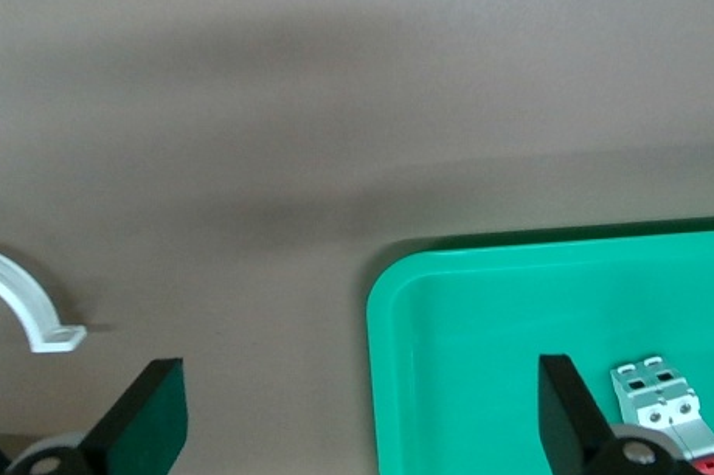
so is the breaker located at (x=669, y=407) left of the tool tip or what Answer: no
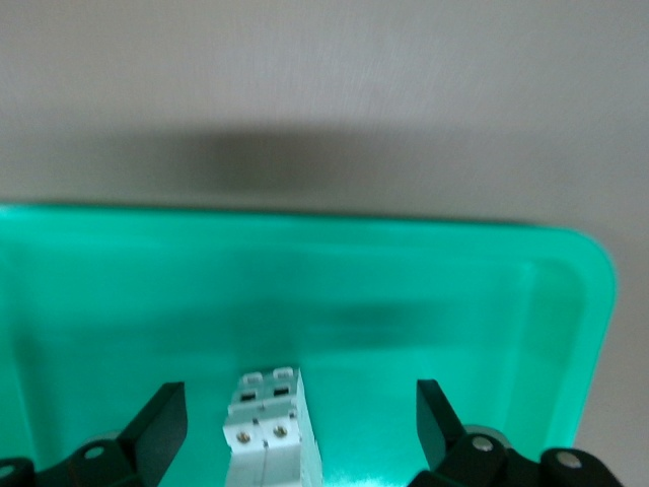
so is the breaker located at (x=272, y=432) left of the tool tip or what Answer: yes
